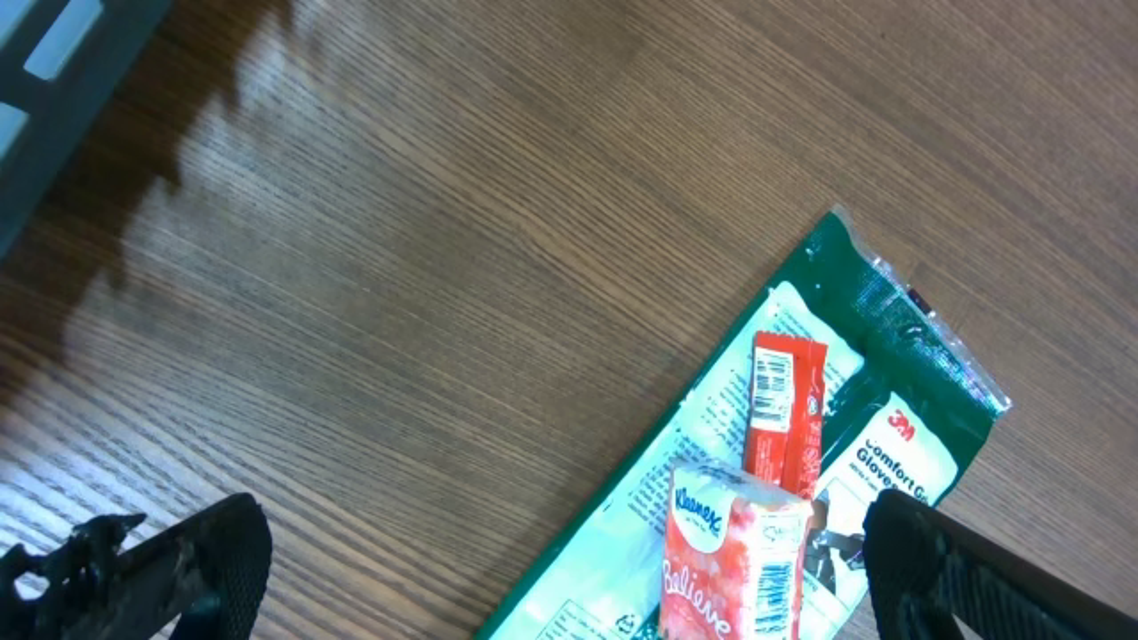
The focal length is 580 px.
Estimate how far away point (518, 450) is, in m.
0.232
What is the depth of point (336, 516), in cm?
21.9
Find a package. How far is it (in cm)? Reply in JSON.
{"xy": [737, 518], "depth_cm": 18.9}
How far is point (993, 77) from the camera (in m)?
0.276
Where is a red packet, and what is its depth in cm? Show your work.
Position in the image: (788, 388)
Edges: (752, 412), (821, 418)
Size in the image = sqrt((821 - 752)**2 + (418 - 412)**2) = 69 px
Real size ~ 2.8 cm
Distance from the camera = focal length * real size / size in the image = 580 * 2.8 / 69 = 23.5 cm
